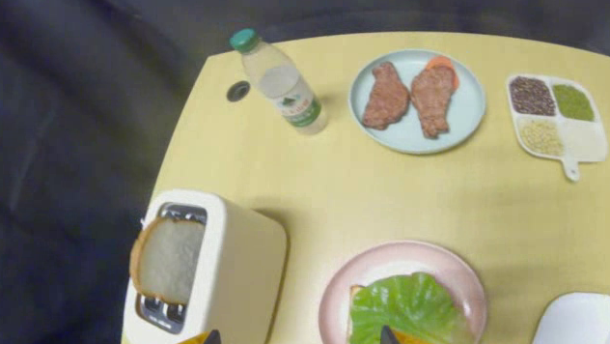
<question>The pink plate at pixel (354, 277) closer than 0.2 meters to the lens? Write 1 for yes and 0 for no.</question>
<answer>0</answer>
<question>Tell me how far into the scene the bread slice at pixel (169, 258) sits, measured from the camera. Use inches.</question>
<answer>11.3 inches.</answer>
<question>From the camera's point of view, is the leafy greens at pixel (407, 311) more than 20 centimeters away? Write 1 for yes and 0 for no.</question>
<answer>1</answer>
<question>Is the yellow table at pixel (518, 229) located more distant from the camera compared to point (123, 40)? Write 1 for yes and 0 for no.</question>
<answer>0</answer>
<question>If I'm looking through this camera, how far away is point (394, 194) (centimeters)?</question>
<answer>42.2 centimeters.</answer>
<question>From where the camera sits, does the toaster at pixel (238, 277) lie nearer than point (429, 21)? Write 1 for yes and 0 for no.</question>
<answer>1</answer>
